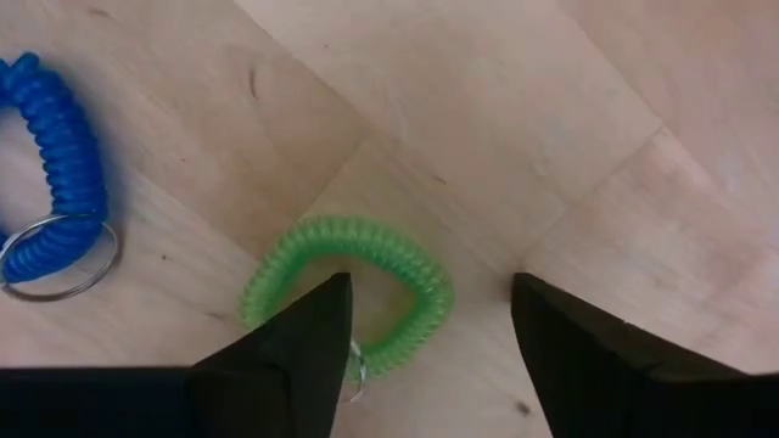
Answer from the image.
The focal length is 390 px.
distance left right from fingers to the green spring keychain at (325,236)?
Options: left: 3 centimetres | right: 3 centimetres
left: 3 centimetres
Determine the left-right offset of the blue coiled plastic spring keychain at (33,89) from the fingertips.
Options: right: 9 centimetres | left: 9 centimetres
left: 9 centimetres
